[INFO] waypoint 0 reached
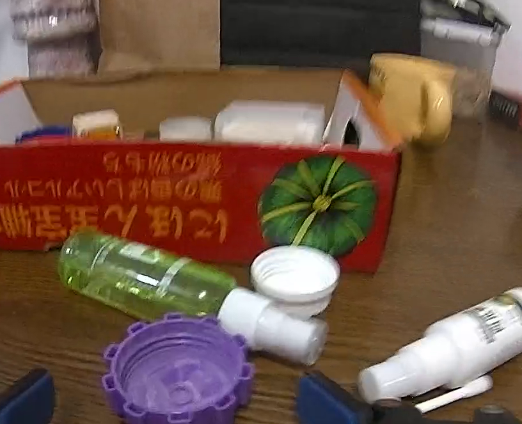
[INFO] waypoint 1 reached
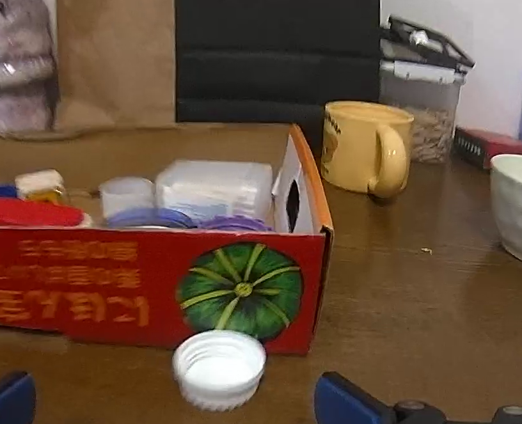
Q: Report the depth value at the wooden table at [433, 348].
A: 24.8 cm.
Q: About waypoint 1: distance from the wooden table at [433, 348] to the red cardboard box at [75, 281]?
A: 19.5 cm.
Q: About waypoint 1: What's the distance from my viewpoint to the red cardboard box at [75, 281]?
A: 21.6 cm.
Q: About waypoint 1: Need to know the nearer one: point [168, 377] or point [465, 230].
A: Point [168, 377].
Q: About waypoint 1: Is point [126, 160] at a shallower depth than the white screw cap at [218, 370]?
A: No.
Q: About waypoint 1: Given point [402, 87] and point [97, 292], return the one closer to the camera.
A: Point [97, 292].
